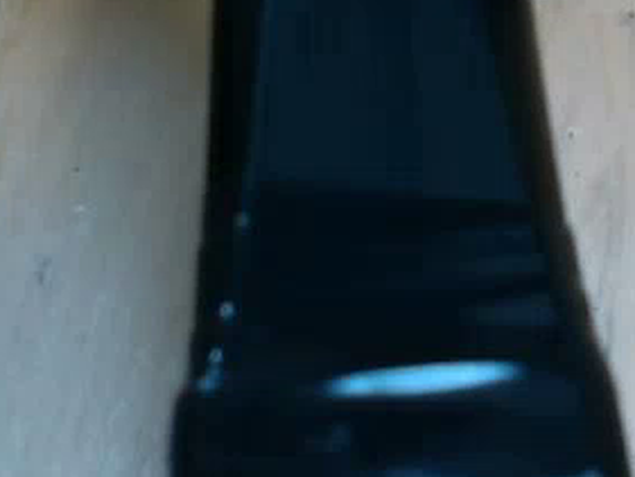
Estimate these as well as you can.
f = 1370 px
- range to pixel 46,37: 23.6cm.
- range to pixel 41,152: 22.9cm.
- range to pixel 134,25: 23.7cm.
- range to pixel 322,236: 9.3cm.
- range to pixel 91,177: 22.7cm.
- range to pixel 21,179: 22.7cm.
